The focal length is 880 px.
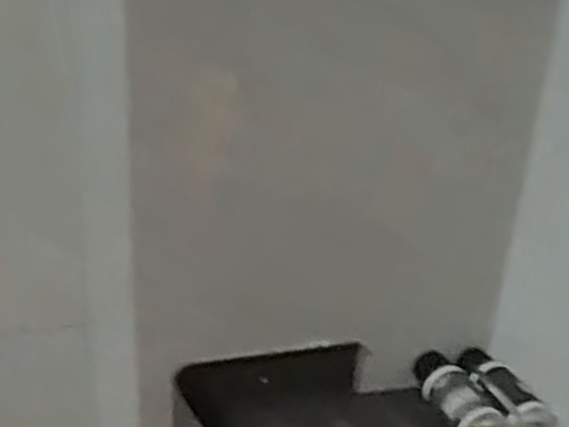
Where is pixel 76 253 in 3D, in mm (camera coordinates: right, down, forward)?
(-205, 40, 865)

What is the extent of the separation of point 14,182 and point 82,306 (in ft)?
0.502

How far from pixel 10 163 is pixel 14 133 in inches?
1.21

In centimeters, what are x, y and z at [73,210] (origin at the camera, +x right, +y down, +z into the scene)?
(-20.3, -0.2, 85.0)

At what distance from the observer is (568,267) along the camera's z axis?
1.580ft

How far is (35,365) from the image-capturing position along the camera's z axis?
0.867 m

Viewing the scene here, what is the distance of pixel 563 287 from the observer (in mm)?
483

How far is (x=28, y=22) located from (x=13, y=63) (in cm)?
3.6

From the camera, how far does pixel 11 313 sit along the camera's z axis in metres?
0.838

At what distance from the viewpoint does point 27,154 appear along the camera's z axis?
31.42 inches

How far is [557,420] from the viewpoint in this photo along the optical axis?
0.488 m

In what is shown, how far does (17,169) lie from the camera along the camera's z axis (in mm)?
798

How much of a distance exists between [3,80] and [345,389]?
0.413m

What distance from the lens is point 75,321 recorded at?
0.881m

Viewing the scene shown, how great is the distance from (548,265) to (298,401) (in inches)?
6.33

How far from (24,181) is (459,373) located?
46.6cm

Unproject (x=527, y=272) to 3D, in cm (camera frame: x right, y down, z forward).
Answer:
(14.0, 3.4, 50.4)

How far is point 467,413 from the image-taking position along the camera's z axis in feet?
1.575
